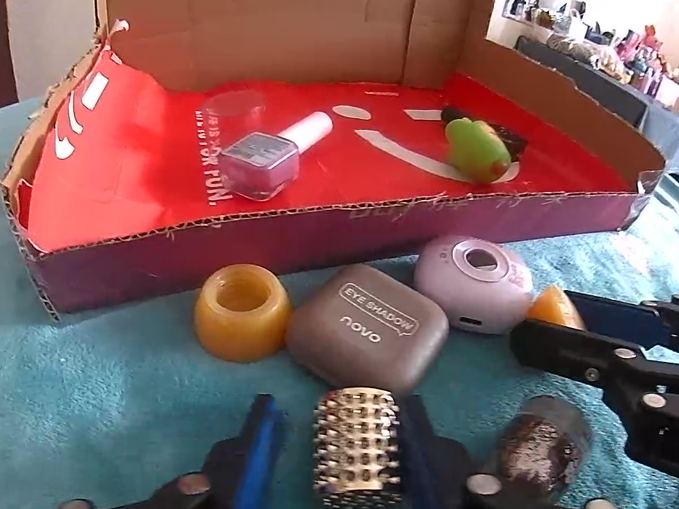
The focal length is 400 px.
the toy at (478,281) to the gold studded cylinder at (355,423) dist: 8 cm
the gold studded cylinder at (355,423) width estimate: 2 cm
distance camera to the toy at (478,281): 15 cm
the gold studded cylinder at (355,423)/the cardboard box farther from lens: the cardboard box
